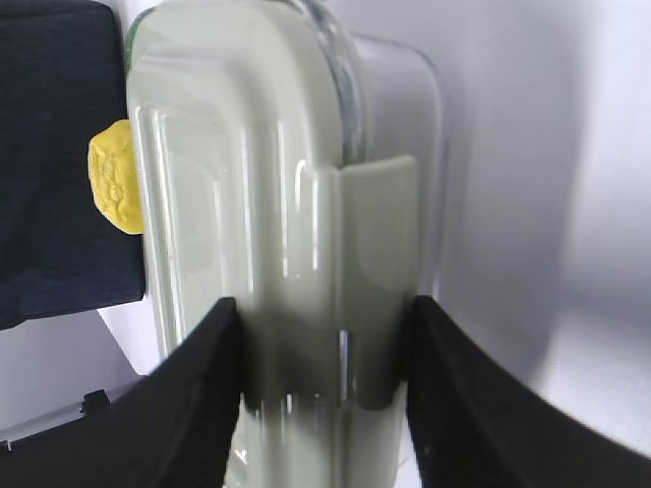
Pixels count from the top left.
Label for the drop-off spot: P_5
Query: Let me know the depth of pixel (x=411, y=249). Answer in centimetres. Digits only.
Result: 10.2
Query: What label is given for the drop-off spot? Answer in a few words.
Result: P_5
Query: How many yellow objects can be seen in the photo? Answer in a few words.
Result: One yellow object
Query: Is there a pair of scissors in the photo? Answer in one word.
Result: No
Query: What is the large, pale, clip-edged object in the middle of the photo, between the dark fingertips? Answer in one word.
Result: Container
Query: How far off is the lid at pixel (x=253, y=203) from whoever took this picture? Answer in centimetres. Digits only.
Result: 9.7
